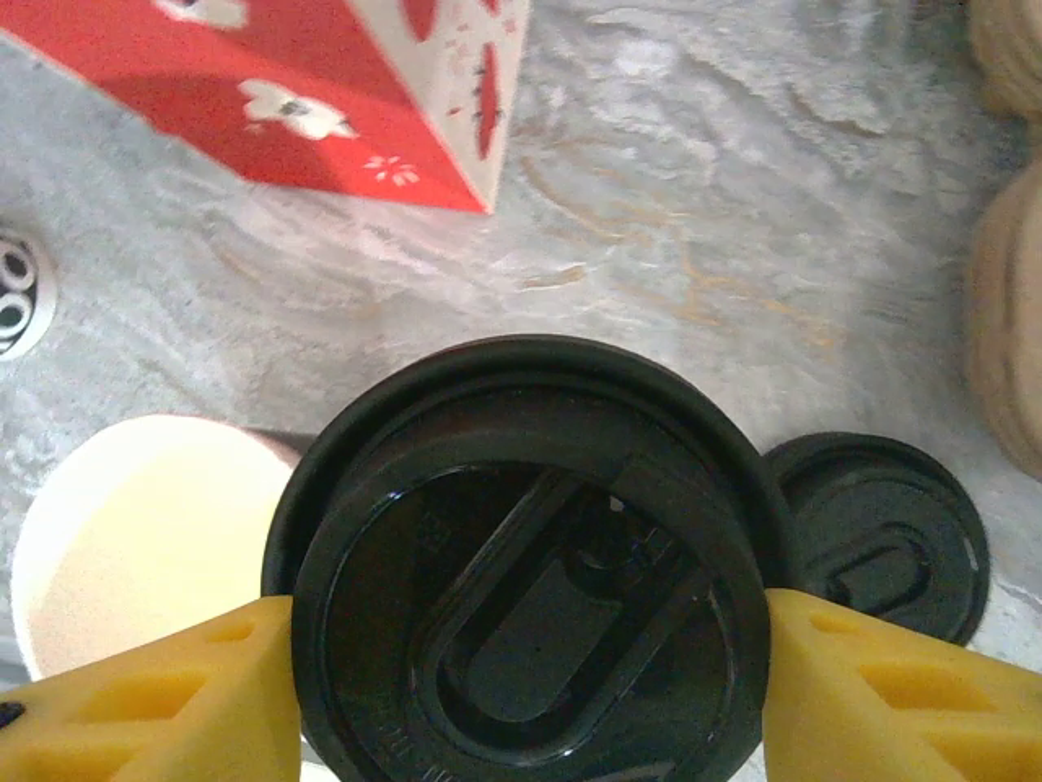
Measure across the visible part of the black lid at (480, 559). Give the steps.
True size: about 7.5 cm
Edge pixels: (266, 559), (754, 559)
Size in pixels = 754 - 266 = 488 px
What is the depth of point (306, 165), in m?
0.240
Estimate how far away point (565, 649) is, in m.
0.089
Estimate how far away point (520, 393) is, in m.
0.096
